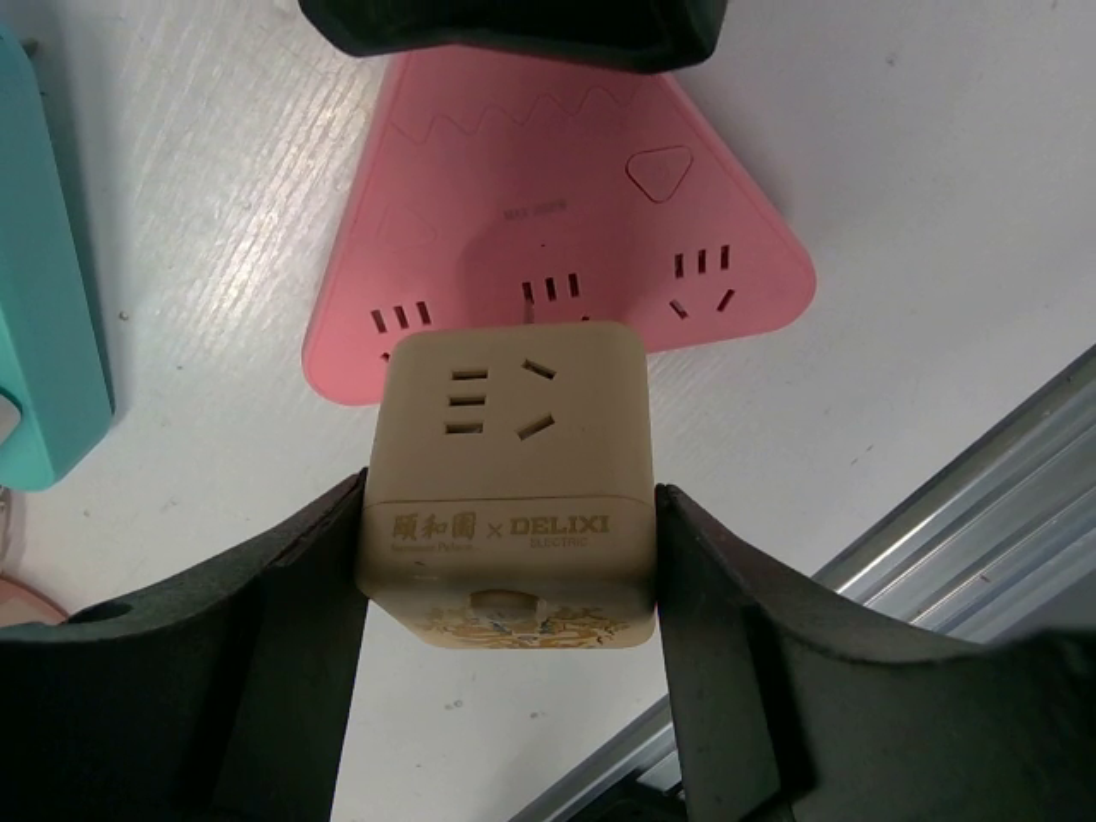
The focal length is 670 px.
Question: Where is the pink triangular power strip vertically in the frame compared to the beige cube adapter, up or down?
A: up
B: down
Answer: A

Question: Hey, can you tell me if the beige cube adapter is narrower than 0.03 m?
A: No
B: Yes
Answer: A

